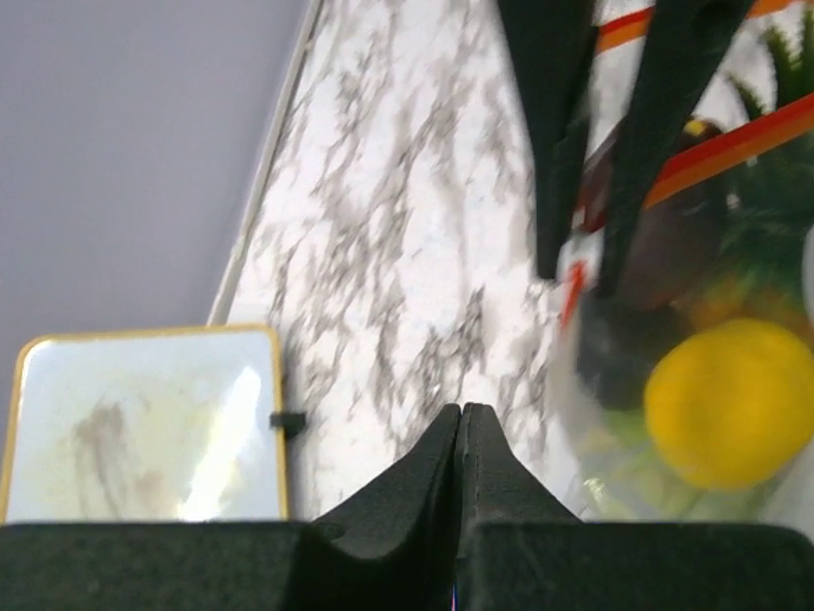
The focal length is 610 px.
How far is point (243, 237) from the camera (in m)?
0.690
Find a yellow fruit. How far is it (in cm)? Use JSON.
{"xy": [736, 384], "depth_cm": 23.5}
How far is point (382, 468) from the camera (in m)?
0.500
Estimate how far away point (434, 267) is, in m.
0.529
